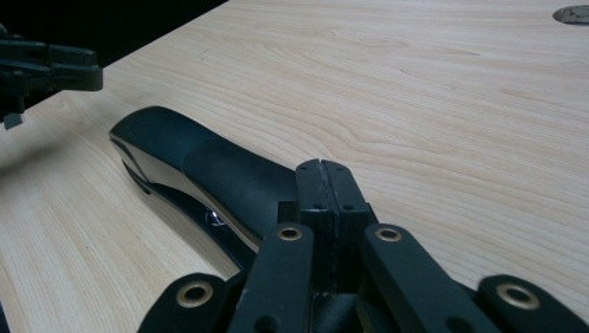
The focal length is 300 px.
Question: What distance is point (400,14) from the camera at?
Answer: around 0.396 m

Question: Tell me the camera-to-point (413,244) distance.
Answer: around 0.066 m

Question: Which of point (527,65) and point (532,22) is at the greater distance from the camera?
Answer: point (532,22)

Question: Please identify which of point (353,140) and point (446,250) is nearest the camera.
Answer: point (446,250)

